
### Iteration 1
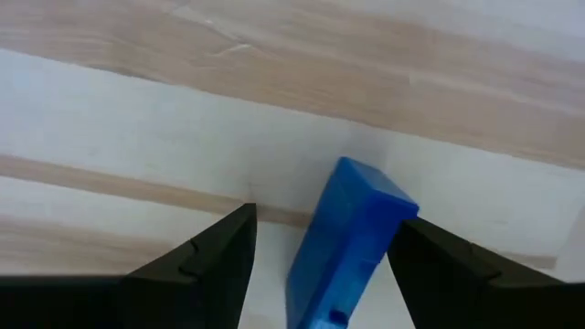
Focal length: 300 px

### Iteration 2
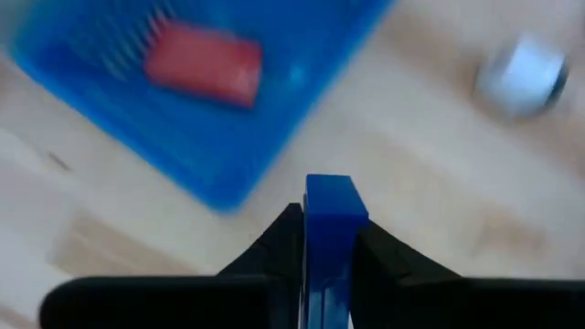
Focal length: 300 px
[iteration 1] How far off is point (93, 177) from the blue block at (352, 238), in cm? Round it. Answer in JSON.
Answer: {"value_cm": 9}

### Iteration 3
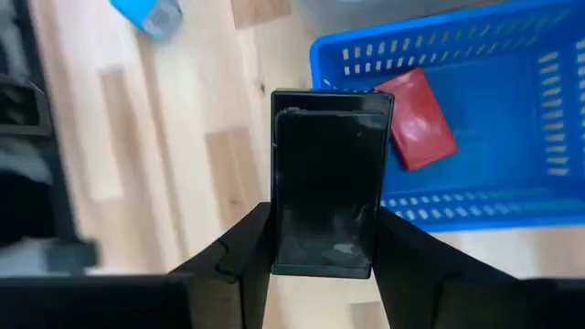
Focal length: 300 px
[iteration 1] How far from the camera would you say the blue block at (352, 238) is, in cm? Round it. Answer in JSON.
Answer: {"value_cm": 9}

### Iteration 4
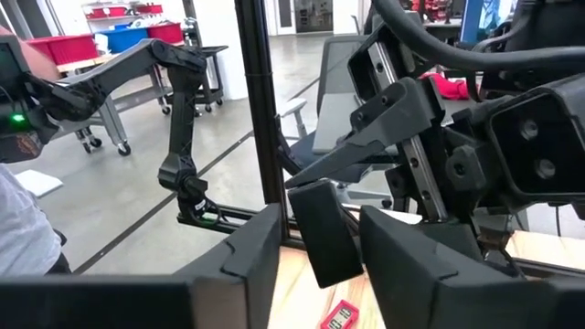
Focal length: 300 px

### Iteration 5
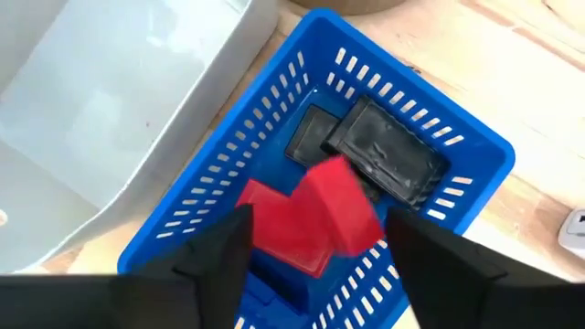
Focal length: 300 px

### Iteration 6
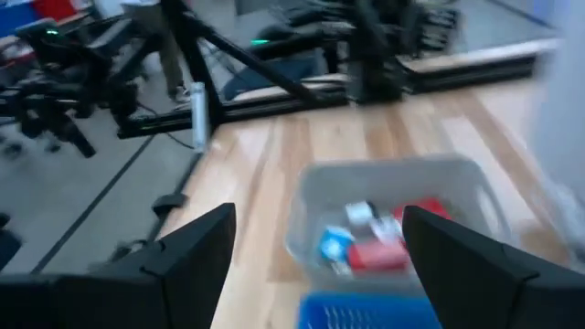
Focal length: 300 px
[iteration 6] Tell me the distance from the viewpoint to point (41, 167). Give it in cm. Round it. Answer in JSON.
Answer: {"value_cm": 273}
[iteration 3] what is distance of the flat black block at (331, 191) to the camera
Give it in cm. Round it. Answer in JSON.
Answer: {"value_cm": 9}
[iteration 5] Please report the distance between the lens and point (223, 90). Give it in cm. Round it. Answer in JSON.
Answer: {"value_cm": 16}
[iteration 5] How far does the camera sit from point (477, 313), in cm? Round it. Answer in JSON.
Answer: {"value_cm": 6}
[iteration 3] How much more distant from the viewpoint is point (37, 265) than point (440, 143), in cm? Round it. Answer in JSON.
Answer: {"value_cm": 8}
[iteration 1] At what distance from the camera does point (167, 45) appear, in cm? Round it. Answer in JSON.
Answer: {"value_cm": 9}
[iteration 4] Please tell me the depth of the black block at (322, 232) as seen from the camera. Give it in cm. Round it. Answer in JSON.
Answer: {"value_cm": 14}
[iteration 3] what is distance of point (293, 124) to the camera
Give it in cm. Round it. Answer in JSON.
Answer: {"value_cm": 8}
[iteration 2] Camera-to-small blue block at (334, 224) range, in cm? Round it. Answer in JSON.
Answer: {"value_cm": 8}
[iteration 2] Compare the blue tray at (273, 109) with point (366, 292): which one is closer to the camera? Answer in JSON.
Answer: {"value": "point (366, 292)"}
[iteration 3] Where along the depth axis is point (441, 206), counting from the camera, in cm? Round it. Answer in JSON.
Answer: {"value_cm": 18}
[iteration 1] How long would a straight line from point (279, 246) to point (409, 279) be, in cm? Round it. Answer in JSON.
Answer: {"value_cm": 5}
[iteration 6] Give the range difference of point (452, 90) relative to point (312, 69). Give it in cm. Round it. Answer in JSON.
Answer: {"value_cm": -116}
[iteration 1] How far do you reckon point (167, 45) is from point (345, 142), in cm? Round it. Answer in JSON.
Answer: {"value_cm": 7}
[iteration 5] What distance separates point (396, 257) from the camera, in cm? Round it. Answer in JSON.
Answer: {"value_cm": 10}
